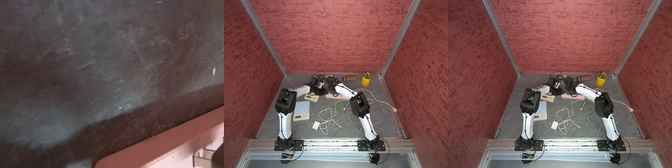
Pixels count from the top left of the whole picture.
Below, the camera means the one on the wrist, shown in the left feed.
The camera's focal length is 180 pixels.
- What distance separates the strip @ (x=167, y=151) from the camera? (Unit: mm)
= 110
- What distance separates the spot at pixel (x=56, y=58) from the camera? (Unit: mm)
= 98
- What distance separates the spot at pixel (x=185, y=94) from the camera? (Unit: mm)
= 161
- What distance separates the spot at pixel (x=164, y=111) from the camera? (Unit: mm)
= 147
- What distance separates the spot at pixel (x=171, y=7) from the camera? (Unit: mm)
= 146
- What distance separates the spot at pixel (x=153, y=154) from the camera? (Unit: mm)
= 108
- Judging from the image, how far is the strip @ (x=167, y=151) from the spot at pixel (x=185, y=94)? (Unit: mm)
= 67
